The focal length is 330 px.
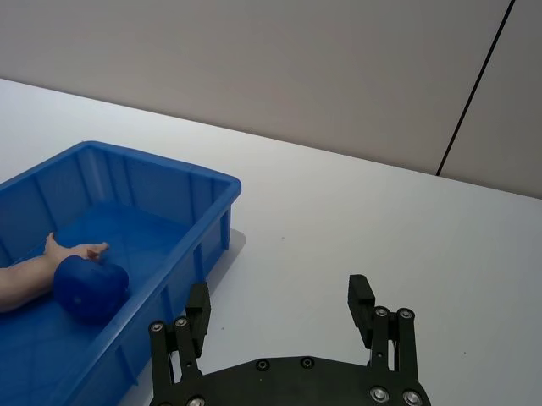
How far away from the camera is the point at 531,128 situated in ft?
1.362

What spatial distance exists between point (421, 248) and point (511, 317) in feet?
0.318

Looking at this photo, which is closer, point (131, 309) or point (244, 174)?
point (131, 309)

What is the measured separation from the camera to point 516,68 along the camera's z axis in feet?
1.270

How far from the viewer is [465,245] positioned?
361mm

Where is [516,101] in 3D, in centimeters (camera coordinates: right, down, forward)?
(30.2, -12.6, 40.5)

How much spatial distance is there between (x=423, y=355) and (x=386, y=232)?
142mm

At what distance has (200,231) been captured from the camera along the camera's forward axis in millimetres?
247

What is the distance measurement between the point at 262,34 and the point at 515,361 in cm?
45.4

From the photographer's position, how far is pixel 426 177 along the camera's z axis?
18.27 inches

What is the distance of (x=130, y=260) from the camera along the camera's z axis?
308mm

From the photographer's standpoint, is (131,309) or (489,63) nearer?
(131,309)

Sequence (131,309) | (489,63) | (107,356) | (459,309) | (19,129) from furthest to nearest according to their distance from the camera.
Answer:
1. (19,129)
2. (489,63)
3. (459,309)
4. (131,309)
5. (107,356)

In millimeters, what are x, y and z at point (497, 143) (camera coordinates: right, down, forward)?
(303, -80, 439)

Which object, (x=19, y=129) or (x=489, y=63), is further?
(x=19, y=129)

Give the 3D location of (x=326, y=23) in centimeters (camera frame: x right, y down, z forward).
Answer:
(7.3, -23.1, 42.3)

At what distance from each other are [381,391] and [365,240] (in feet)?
0.853

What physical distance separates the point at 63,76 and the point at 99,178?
373mm

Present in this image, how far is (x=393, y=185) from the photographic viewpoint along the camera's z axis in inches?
17.46

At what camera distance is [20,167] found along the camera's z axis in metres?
0.417

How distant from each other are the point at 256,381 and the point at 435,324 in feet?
0.746

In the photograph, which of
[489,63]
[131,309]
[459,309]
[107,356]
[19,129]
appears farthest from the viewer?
[19,129]

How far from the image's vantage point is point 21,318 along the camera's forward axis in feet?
0.831
